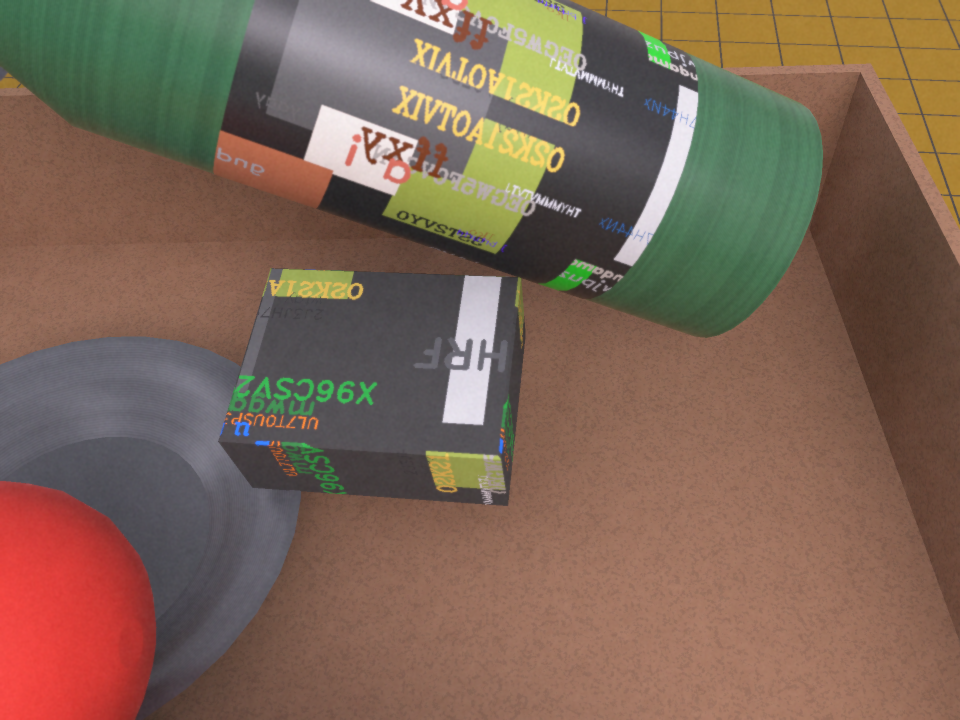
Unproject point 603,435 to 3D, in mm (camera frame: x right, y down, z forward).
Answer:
(42, 26, 297)

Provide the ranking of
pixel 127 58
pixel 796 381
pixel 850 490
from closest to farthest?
1. pixel 127 58
2. pixel 850 490
3. pixel 796 381

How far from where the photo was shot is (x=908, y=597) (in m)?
0.26

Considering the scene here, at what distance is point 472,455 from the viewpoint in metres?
0.23

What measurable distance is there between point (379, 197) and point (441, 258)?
138mm

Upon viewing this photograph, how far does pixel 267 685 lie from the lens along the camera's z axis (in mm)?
245

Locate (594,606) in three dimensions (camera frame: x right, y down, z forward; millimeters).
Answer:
(34, 73, 257)

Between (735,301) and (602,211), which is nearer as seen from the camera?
(602,211)

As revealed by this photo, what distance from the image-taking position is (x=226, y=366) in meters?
0.30

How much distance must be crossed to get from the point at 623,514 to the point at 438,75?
0.483 ft

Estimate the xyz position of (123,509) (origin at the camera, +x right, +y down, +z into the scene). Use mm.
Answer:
(-114, 48, 280)

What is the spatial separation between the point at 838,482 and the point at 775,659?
2.62 inches

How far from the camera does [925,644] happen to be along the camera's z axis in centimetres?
24.6

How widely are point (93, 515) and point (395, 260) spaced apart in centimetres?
18.3

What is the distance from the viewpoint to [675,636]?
0.820 ft

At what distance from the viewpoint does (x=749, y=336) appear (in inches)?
12.76

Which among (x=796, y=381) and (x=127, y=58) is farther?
(x=796, y=381)

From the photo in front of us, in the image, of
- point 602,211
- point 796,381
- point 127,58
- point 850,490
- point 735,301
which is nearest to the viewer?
point 127,58

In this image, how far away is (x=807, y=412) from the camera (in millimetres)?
300

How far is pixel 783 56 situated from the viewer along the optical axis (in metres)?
0.45

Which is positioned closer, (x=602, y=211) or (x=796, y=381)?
(x=602, y=211)

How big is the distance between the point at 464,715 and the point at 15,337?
8.97 inches

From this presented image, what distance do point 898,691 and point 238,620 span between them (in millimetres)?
181
